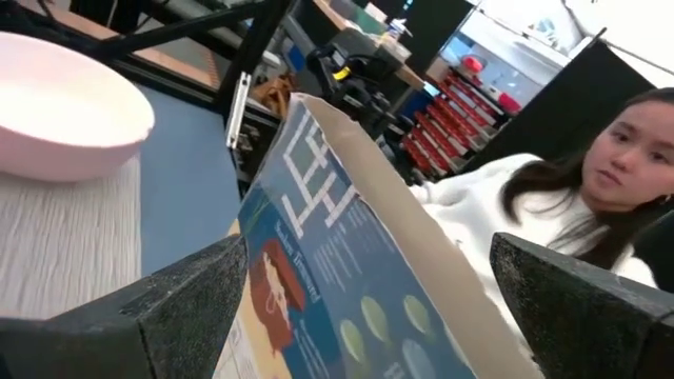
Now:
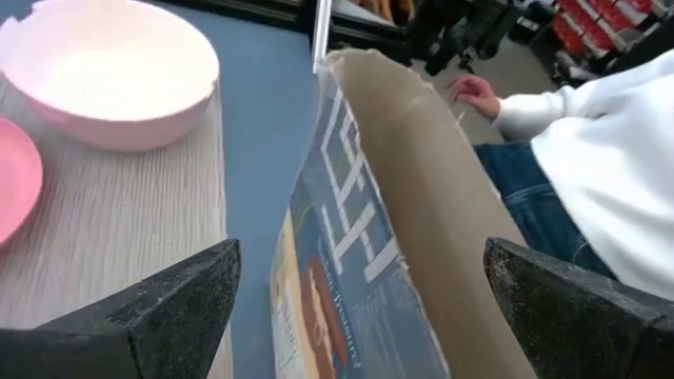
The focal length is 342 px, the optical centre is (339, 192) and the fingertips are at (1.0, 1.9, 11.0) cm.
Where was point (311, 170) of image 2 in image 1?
[271, 174]
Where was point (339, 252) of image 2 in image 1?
[300, 221]
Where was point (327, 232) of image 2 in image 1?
[287, 213]
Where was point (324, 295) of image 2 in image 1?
[282, 265]
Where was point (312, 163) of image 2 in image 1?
[272, 169]
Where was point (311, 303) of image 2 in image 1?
[264, 281]
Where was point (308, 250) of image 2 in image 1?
[263, 237]
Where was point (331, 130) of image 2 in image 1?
[296, 138]
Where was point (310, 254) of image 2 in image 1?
[266, 239]
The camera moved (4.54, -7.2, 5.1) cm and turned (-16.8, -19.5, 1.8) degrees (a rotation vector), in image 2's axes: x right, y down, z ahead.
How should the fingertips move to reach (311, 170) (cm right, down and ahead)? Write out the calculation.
In image 1: (271, 174)
Lens distortion: small
Without the rotation = (271, 174) rotated by (16.8, 19.5, -1.8) degrees = (387, 69)
Disparity in y = 69 − 170 = -101 px
Pixels from centre = 69 − 192 = -123 px
Depth = (focal length × move down − pixels from centre × move ahead) / disparity = (342 × (-7.2) − (-123) × 5.1) / (-101) = (-2462.4 − (-627.3)) / (-101) = -1835.1 / (-101) = 18.2 cm
Right of the camera = (x − centre x) × depth / focal length = (311 − 339) × 18.2 / 342 = -1.5 cm
Down from the camera = (y − centre y) × depth / focal length = (170 − 192) × 18.2 / 342 = -1.2 cm
Offset = (right, down, depth) − fingertips = (-1.5, -1.2, 18.2) − (1.0, 1.9, 11.0) = (-2.5, -3.1, 7.2) cm
Would the fingertips close on that exact spot? no
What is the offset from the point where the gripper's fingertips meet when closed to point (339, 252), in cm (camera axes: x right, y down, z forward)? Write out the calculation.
In image 1: (300, 221)
Lens distortion: small
Without the rotation = (300, 221) rotated by (16.8, 19.5, -1.8) degrees = (418, 118)
Disparity in y = 118 − 252 = -134 px
Pixels from centre = 118 − 192 = -74 px
Depth = (focal length × move down − pixels from centre × move ahead) / disparity = (342 × (-7.2) − (-74) × 5.1) / (-134) = (-2462.4 − (-377.4)) / (-134) = -2085 / (-134) = 15.6 cm
Right of the camera = (x − centre x) × depth / focal length = (339 − 339) × 15.6 / 342 = 0.0 cm
Down from the camera = (y − centre y) × depth / focal length = (252 − 192) × 15.6 / 342 = 2.7 cm
Offset = (right, down, depth) − fingertips = (0.0, 2.7, 15.6) − (1.0, 1.9, 11.0) = (-1.0, 0.8, 4.6) cm
Would the fingertips close on that exact spot? no
